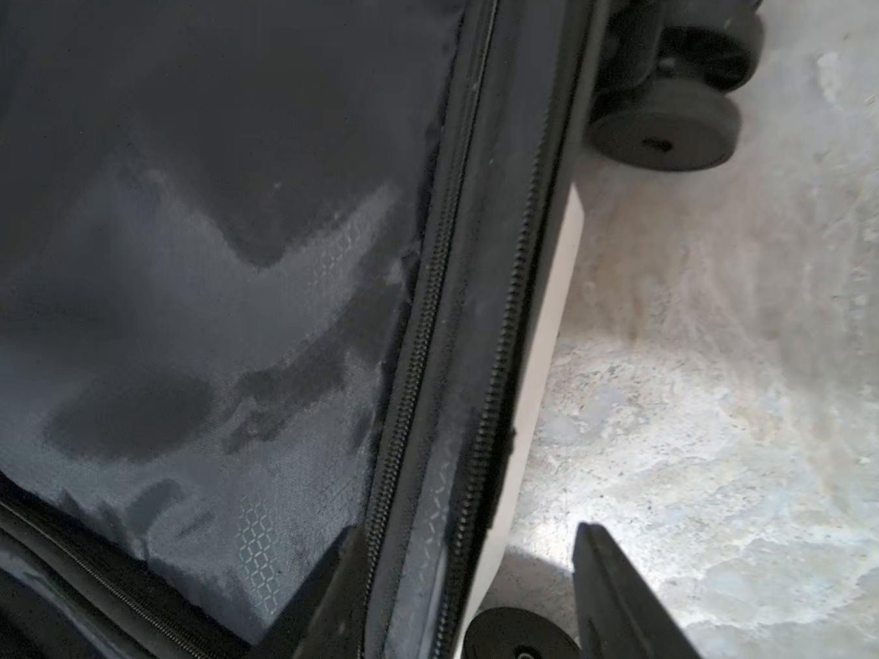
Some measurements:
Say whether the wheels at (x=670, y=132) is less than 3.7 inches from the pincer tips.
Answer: Nope.
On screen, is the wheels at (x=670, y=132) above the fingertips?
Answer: Yep.
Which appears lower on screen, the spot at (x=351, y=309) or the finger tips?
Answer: The finger tips.
